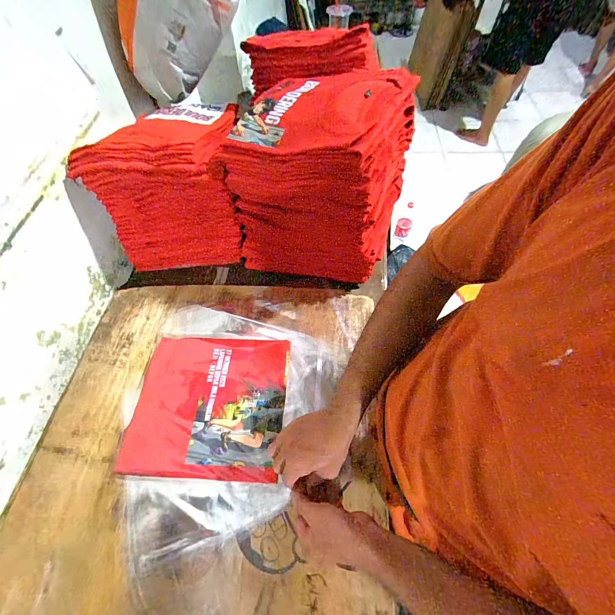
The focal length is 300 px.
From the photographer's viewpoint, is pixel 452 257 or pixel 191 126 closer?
pixel 452 257

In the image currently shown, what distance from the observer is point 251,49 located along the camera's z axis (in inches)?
23.80

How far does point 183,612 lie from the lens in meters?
0.393

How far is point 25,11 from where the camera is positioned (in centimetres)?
48.8

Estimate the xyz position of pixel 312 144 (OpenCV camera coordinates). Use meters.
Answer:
(0.007, -0.235, 0.426)

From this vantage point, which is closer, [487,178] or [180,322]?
[180,322]

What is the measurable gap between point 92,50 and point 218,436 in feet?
2.682

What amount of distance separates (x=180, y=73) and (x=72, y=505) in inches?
35.45

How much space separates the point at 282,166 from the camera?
48.3 cm

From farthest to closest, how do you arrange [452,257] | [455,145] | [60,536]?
[455,145]
[60,536]
[452,257]

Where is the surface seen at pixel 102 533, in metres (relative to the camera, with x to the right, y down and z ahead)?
(-0.308, 0.340, 0.444)

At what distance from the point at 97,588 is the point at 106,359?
364mm

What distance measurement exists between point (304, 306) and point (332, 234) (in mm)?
172

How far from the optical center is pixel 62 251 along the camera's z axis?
0.565 metres

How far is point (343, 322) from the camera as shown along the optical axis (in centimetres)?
61.6

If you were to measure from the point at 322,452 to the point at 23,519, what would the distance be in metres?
0.494

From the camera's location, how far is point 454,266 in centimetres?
32.8

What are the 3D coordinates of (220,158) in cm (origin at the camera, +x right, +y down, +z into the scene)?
(-15.5, -26.5, 52.7)

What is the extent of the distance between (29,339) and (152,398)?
0.765ft

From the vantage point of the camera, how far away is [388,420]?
14.50 inches

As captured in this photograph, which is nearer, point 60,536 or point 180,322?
point 60,536

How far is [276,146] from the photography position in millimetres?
492

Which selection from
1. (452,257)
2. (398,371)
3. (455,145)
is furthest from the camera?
(455,145)
